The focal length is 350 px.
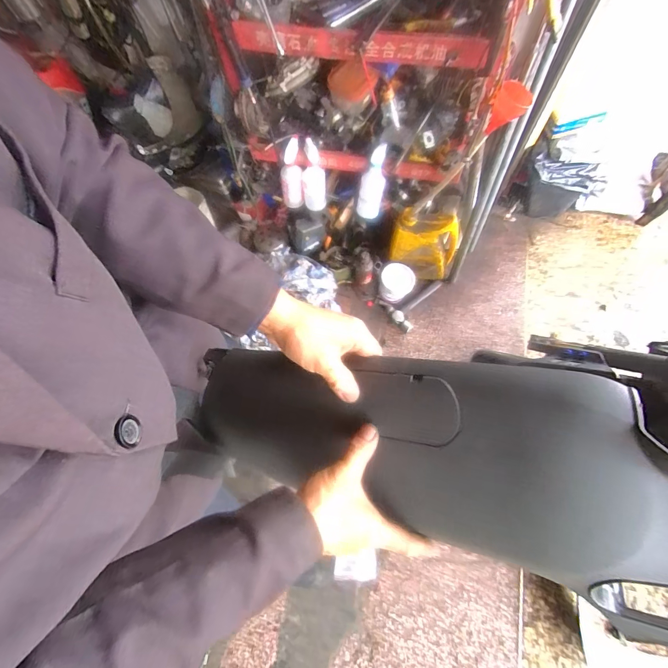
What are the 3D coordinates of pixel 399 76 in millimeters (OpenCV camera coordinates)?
(204, -800, 1085)

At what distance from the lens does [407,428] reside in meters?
0.33

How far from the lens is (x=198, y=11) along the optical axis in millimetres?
782

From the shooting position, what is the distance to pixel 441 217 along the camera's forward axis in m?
1.18

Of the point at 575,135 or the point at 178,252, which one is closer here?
the point at 178,252

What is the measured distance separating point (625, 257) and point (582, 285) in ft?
0.83

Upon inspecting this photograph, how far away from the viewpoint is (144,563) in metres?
0.25

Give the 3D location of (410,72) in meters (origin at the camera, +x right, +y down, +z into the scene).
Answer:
(0.234, -0.799, 1.067)

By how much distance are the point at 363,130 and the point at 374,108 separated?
2.75 inches

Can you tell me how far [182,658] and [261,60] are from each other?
1.36 metres

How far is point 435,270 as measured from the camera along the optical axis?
134.4cm

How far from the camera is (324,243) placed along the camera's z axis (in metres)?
1.42

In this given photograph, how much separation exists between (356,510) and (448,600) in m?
0.99

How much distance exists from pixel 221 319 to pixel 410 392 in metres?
0.19

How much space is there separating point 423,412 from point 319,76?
3.656ft

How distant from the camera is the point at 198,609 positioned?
0.24 meters

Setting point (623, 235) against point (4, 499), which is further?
point (623, 235)

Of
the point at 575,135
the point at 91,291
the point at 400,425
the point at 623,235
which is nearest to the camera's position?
the point at 91,291

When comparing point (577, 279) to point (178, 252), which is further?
point (577, 279)

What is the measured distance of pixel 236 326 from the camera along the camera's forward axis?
32.4cm

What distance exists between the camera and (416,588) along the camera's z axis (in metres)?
1.03

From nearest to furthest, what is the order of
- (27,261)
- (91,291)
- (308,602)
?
(27,261) → (91,291) → (308,602)

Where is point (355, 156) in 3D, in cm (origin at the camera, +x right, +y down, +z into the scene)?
(6.8, -55.2, 108.6)
